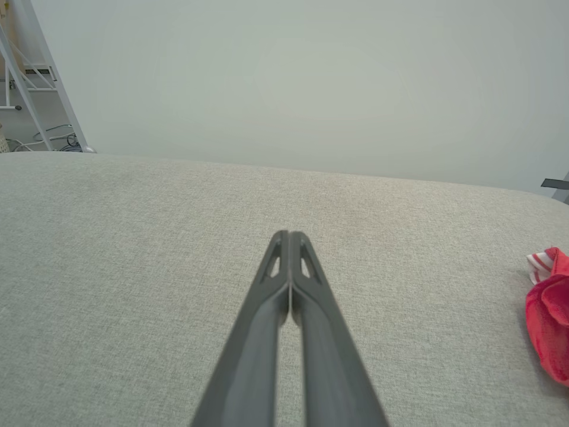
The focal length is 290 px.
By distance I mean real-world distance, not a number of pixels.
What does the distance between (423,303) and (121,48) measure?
0.746 metres

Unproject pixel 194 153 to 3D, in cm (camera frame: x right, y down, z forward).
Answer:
(-23.5, -15.5, 75.2)

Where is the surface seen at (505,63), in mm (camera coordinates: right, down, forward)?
(385, -262, 498)

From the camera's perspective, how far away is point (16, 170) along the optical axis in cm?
46.3

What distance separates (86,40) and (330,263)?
73.3 cm

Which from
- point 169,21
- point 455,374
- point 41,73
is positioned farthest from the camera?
point 41,73

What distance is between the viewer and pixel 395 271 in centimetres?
29.0

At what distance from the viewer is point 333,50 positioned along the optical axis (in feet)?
1.775

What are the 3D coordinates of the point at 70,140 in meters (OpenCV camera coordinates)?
(-1.097, -0.376, 1.450)

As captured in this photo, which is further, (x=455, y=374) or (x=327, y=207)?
(x=327, y=207)

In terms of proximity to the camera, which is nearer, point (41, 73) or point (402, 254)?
point (402, 254)

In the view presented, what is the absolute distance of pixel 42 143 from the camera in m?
1.441

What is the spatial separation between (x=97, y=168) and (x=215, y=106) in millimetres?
301

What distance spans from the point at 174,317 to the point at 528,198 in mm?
506

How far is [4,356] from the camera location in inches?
8.64

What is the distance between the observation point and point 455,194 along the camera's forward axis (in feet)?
1.404

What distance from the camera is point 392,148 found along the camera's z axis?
25.00 inches

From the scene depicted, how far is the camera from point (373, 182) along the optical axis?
458mm

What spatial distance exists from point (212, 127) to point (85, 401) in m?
0.602

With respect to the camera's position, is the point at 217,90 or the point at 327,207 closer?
the point at 327,207

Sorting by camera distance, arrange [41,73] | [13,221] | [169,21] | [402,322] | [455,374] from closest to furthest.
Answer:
[455,374] → [402,322] → [13,221] → [169,21] → [41,73]

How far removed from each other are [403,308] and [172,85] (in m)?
0.648

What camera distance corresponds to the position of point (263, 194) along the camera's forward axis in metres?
0.399
